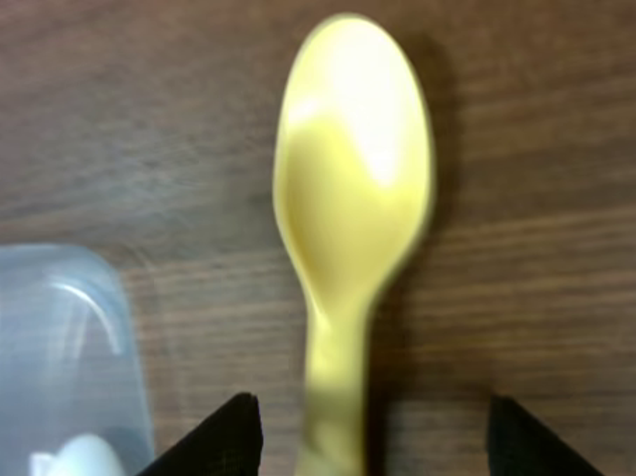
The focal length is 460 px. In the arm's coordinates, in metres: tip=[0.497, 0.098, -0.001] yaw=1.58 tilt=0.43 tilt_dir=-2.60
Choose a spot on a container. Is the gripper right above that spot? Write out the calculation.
Container: pixel (37, 380)
Where the gripper would land: (373, 417)
Offset right in the picture: about -0.100 m
Offset up in the picture: about -0.005 m (as if seen from straight overhead; perspective puts the point's pixel above the landing spot)
Picture right, in the arm's axes = (cos(yaw), sin(yaw)) = (cos(1.58), sin(1.58)) = (-0.009, 1.000)
Picture up, in the arm's axes = (-sin(yaw), cos(yaw)) = (-1.000, -0.009)
Move = offset right * picture right + offset up * picture up = -0.100 * (-0.009, 1.000) + (-0.005) * (-1.000, -0.009) = (0.006, -0.100) m
Target = tip + move = (0.497, 0.098) + (0.006, -0.100) = (0.503, -0.002) m
Distance to move = sqrt(0.006^2 + (-0.100)^2) = 0.100 m
Lined up (within 0.02 m)? 0.100 >= 0.02, so no
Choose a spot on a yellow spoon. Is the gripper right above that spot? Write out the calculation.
Yellow spoon: pixel (355, 154)
Where the gripper would land: (373, 417)
Offset right in the picture: about -0.003 m
Offset up in the picture: about 0.053 m
Picture right, in the arm's axes = (cos(yaw), sin(yaw)) = (cos(1.58), sin(1.58)) = (-0.009, 1.000)
Picture up, in the arm's axes = (-sin(yaw), cos(yaw)) = (-1.000, -0.009)
Move = offset right * picture right + offset up * picture up = -0.003 * (-0.009, 1.000) + 0.053 * (-1.000, -0.009) = (-0.053, -0.003) m
Target = tip + move = (0.497, 0.098) + (-0.053, -0.003) = (0.444, 0.095) m
Distance to move = sqrt((-0.053)^2 + (-0.003)^2) = 0.053 m
Lined up (within 0.02 m)? 0.053 >= 0.02, so no
